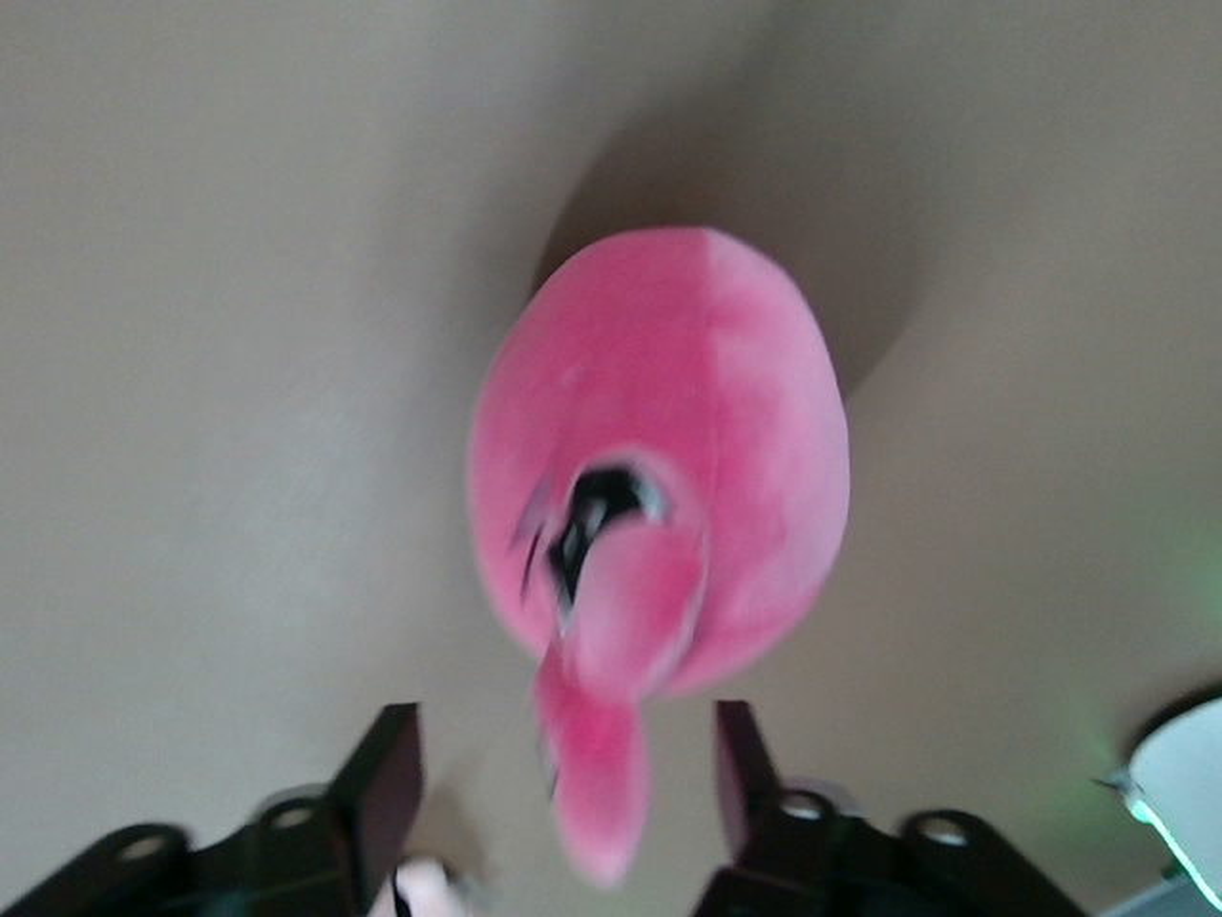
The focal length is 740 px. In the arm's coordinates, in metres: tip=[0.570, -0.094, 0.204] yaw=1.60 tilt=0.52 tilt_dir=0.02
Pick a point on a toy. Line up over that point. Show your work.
Toy: pixel (659, 449)
Spot straight below the gripper: (571, 636)
Gap right in the picture ≈ 0.024 m
Gap up in the picture ≈ 0.026 m
Picture right, in the arm's axes = (cos(yaw), sin(yaw)) = (cos(1.60), sin(1.60)) = (-0.029, 1.000)
Picture up, in the arm's axes = (-sin(yaw), cos(yaw)) = (-1.000, -0.029)
Move = gap right * picture right + gap up * picture up = 0.024 * (-0.029, 1.000) + 0.026 * (-1.000, -0.029) = (-0.027, 0.023) m
Target = tip + move = (0.570, -0.094) + (-0.027, 0.023) = (0.543, -0.071) m
Distance to move = sqrt((-0.027)^2 + 0.023^2) = 0.035 m
Lined up to begin with (within 0.02 m)? 0.035 >= 0.02, so no
